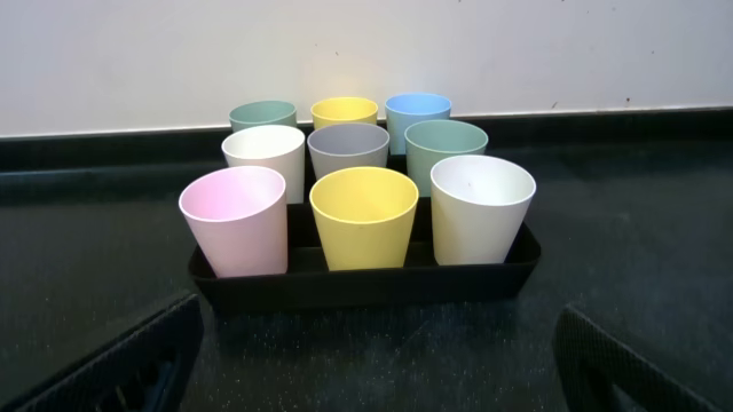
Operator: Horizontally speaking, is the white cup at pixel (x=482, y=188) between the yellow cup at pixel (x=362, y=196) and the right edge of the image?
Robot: yes
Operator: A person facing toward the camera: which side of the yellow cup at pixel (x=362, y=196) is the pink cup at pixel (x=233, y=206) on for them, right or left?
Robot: right
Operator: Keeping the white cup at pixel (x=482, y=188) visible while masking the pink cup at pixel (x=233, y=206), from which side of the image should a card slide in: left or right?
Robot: left
